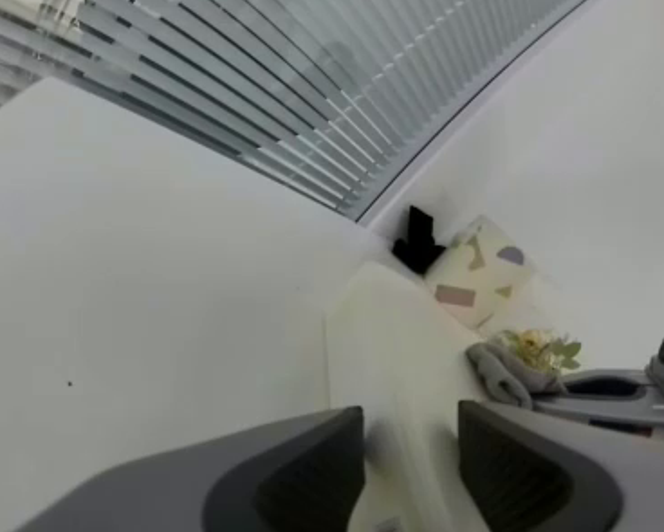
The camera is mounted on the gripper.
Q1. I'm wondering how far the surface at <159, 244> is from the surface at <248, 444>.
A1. about 5.5 in

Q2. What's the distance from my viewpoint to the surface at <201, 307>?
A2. about 5.9 in

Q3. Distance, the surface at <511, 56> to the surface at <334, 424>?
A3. about 25.5 in

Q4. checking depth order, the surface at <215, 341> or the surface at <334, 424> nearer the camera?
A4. the surface at <334, 424>

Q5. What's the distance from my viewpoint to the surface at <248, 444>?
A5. about 2.5 in

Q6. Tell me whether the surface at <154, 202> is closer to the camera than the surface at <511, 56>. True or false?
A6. true

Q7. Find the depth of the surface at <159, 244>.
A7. about 6.3 in

